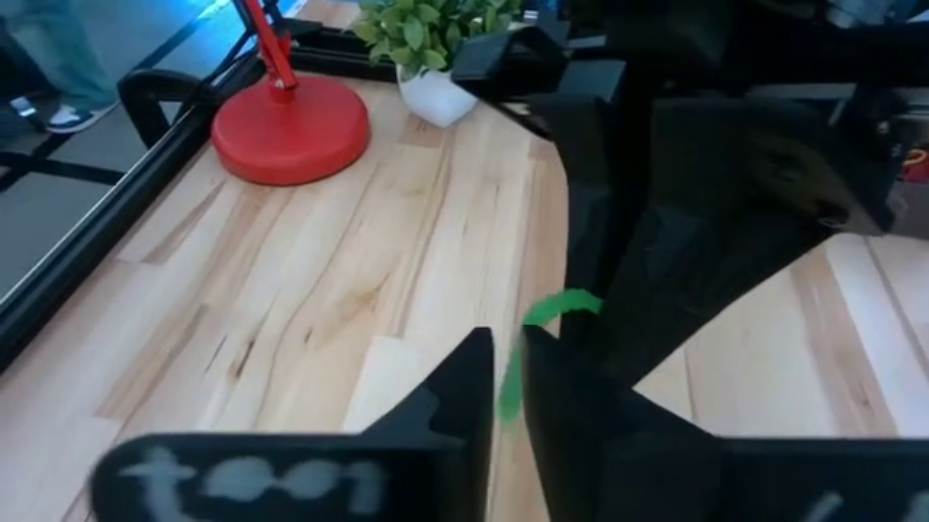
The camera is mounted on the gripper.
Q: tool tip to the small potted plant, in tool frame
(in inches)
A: left 2.2 inches, up 4.2 inches and forward 13.0 inches
